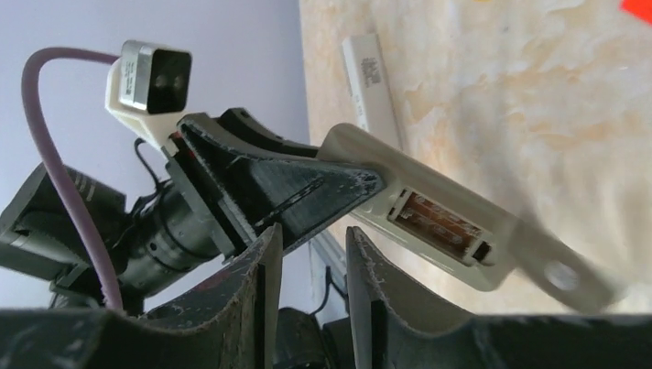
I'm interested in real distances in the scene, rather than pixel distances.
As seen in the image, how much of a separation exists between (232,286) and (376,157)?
6.03 inches

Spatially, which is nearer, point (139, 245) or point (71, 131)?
point (139, 245)

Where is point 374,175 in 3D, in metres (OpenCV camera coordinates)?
(0.027, -0.005, 0.221)

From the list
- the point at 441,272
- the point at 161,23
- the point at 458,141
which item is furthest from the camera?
the point at 161,23

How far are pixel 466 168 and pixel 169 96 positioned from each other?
0.676ft

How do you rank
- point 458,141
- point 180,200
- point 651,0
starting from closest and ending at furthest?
point 651,0 → point 180,200 → point 458,141

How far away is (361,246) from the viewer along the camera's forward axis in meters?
0.119

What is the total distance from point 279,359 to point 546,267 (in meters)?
0.293

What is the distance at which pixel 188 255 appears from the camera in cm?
26.2

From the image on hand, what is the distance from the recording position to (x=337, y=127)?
23.5cm

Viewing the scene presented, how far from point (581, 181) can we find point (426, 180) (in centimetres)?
7.6

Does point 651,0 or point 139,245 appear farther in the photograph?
point 139,245

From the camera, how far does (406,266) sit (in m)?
0.396

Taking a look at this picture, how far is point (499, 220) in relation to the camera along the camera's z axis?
0.726 ft

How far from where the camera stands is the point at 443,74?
0.928 ft

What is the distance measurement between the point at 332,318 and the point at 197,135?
17.58 inches

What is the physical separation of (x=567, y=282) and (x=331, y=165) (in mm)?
143

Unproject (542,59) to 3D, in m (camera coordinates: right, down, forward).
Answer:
(0.112, -0.065, 0.203)

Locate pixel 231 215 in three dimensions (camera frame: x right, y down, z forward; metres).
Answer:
(-0.055, 0.018, 0.231)

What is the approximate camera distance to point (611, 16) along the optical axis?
0.545 ft

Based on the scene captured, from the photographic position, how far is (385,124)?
36.0cm

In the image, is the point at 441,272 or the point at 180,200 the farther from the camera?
the point at 441,272

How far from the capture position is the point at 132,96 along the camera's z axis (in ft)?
0.772
